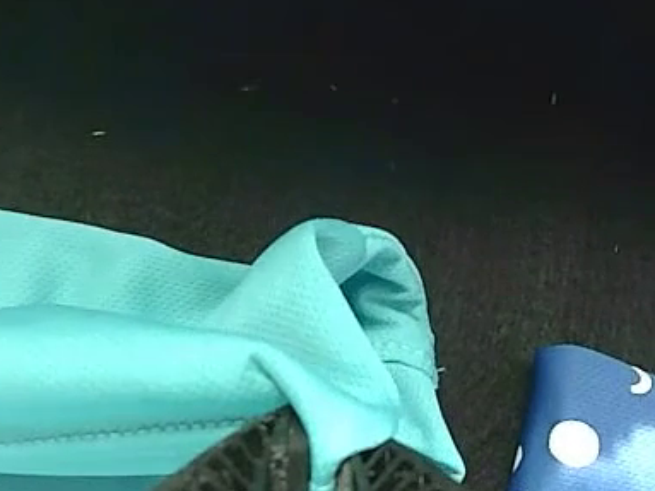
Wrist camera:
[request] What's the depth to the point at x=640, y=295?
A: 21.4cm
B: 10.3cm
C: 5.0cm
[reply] A
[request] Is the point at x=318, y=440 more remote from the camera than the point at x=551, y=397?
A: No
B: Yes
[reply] A
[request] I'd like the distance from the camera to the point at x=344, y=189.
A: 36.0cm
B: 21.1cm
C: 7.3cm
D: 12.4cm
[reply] B
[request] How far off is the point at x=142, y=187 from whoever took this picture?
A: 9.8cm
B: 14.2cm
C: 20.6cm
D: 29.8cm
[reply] C
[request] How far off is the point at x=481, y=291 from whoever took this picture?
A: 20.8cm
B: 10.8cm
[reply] A
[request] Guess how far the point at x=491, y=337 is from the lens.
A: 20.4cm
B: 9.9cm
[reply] A
